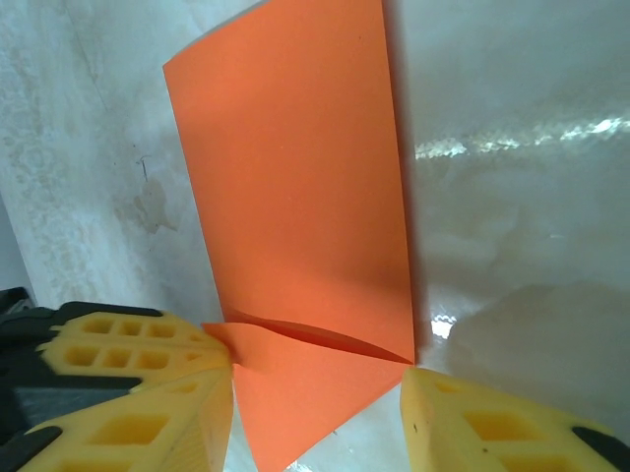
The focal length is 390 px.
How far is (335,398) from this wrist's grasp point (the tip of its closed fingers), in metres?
0.042

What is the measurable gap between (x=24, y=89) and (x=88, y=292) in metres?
0.172

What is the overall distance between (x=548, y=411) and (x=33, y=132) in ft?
1.283

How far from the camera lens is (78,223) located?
29.8 cm

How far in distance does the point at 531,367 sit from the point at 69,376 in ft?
0.436

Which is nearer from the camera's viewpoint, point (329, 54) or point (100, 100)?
point (329, 54)

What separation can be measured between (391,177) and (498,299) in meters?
0.037

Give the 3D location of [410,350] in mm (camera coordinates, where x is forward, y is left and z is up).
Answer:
(103, -26, -30)

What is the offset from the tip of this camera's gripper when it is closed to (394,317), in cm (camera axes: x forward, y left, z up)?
(1.1, -2.1, 1.5)

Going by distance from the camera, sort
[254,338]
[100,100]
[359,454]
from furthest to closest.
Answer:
[100,100], [254,338], [359,454]

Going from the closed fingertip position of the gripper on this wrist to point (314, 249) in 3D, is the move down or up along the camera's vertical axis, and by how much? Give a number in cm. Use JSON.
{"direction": "up", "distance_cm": 3.3}

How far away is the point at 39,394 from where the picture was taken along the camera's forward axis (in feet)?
0.386

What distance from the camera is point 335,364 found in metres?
0.126

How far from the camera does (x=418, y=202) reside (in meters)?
0.091

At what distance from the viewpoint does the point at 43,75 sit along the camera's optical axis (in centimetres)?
25.8

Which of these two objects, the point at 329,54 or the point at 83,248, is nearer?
the point at 329,54

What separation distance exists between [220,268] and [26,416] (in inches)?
3.06

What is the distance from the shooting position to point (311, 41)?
3.90 inches

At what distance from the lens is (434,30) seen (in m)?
0.078

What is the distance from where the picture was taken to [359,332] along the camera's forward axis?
0.375 feet

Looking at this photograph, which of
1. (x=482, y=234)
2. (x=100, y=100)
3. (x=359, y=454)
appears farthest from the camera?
(x=100, y=100)

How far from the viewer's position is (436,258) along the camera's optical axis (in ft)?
0.300

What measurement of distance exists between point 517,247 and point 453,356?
33mm

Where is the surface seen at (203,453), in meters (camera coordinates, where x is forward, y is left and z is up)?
(0.072, 0.021, -0.040)

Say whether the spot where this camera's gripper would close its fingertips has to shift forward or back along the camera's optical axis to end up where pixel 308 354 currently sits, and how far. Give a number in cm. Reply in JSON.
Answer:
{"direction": "forward", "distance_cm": 4.1}

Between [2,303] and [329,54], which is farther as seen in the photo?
[2,303]

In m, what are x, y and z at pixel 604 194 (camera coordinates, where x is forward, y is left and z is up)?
(0.066, -0.050, 0.008)
